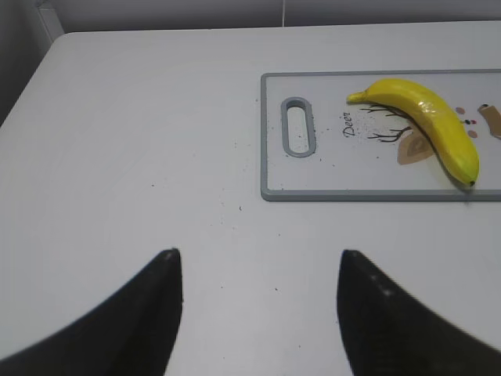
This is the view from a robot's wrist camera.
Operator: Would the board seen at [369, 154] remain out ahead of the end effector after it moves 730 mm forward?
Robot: No
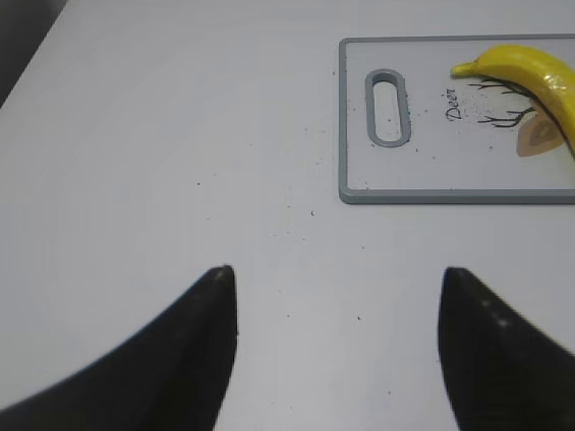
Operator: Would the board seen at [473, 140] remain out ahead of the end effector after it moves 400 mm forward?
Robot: No
